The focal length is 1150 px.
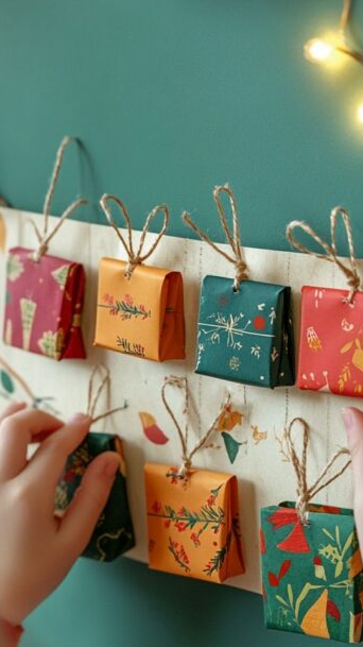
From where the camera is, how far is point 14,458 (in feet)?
2.62

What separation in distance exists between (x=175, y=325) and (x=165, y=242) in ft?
0.19

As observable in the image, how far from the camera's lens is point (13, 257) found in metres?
0.86

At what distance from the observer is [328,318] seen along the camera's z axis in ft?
2.19

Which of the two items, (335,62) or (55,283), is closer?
(335,62)

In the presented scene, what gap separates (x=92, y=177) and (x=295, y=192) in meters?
0.19

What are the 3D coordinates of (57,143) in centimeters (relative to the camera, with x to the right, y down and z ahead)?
(-9, -13, 85)

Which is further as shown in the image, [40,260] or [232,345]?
[40,260]

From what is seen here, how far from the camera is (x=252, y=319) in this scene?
0.70 metres

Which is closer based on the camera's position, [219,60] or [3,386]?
[219,60]

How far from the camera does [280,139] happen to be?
0.70 metres

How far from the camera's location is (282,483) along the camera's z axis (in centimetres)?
73

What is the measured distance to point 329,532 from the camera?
0.67m

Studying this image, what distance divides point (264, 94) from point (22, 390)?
0.33m

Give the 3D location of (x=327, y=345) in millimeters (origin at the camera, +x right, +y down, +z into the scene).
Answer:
(85, 13, 667)

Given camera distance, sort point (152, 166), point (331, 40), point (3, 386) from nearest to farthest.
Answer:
point (331, 40) → point (152, 166) → point (3, 386)

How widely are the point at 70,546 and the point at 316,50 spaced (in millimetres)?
370

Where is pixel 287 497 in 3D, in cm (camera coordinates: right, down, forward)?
(7, 11, 73)

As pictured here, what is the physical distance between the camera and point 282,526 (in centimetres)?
69

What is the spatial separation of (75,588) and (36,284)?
256 mm

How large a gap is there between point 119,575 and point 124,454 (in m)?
0.11

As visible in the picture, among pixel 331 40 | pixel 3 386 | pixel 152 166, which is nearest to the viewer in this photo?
pixel 331 40

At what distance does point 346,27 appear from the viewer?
2.16ft
